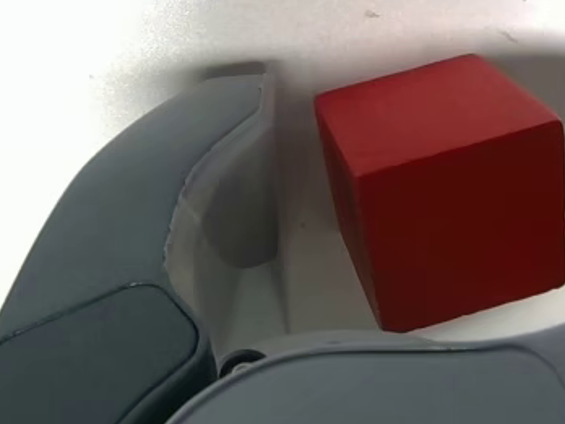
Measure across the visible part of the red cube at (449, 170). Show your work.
Real size ≈ 5.4 cm
Edge pixels: (422, 67), (486, 307)
Size in the image = sqrt((486 - 422)^2 + (307 - 67)^2) = 248 px
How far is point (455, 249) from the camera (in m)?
0.123
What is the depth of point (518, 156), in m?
0.118
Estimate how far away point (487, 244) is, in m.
0.124
